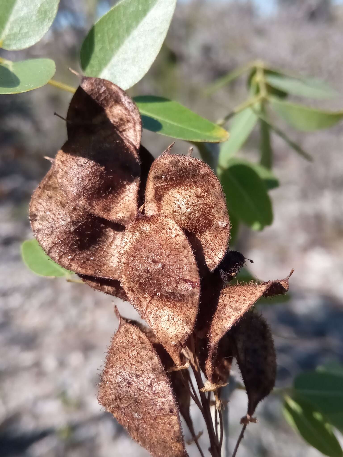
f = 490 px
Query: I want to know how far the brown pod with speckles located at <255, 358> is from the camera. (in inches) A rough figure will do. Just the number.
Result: 3
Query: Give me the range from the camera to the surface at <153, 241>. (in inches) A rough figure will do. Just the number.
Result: 3
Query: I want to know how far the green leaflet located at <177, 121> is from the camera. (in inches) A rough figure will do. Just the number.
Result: 4
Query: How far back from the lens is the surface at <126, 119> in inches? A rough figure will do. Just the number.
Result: 3
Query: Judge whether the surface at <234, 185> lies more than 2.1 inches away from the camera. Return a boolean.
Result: true
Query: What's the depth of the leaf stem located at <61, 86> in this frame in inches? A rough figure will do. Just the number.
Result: 4
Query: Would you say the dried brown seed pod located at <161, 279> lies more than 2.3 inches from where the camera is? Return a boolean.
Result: true
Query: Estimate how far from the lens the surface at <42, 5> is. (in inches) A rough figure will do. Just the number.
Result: 4
